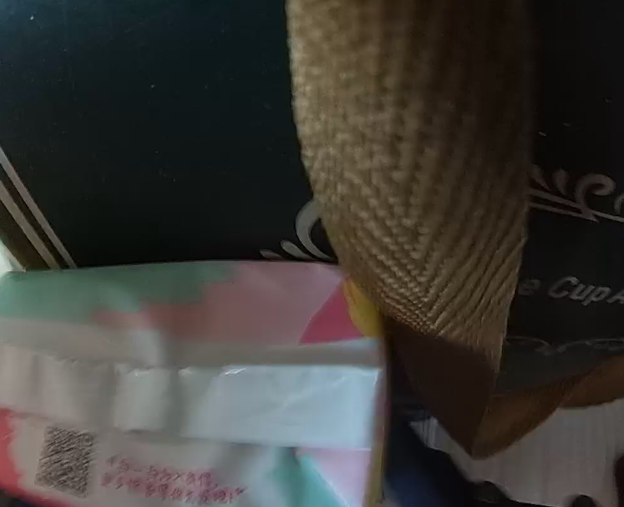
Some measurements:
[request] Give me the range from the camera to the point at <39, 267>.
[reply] 0.062 metres
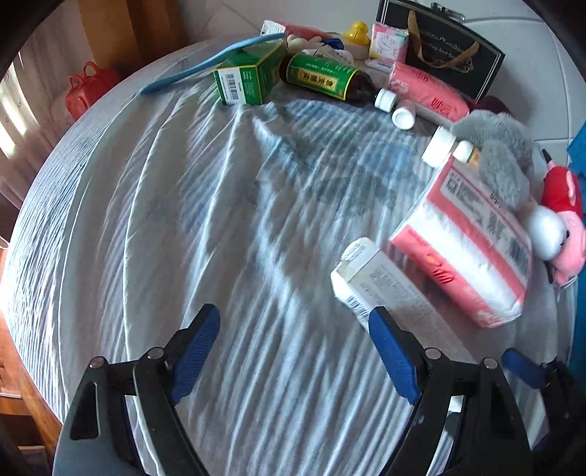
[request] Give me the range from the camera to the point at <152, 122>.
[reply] 0.219 metres
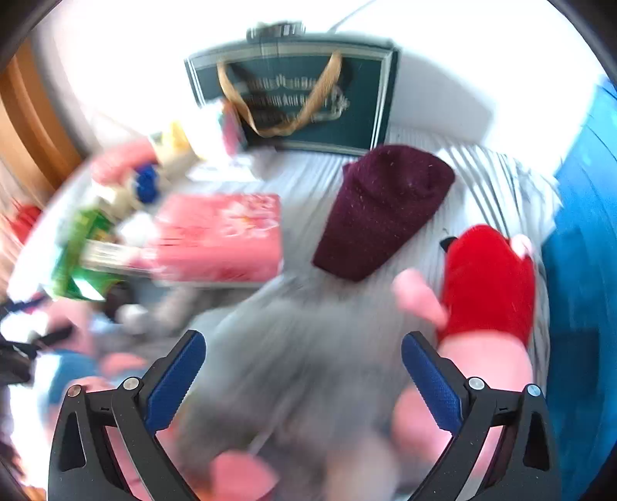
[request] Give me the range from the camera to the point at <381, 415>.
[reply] 0.152 metres
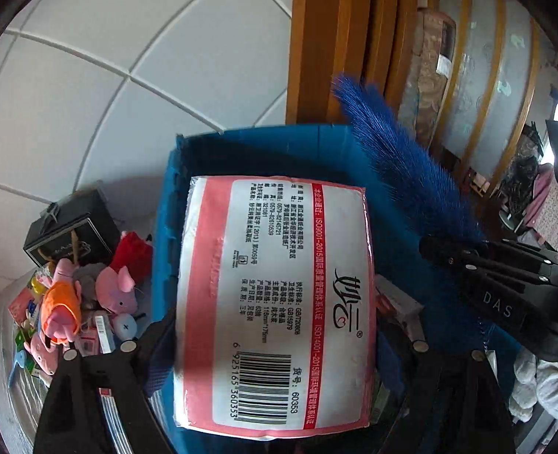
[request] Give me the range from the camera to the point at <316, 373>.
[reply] 0.069 metres
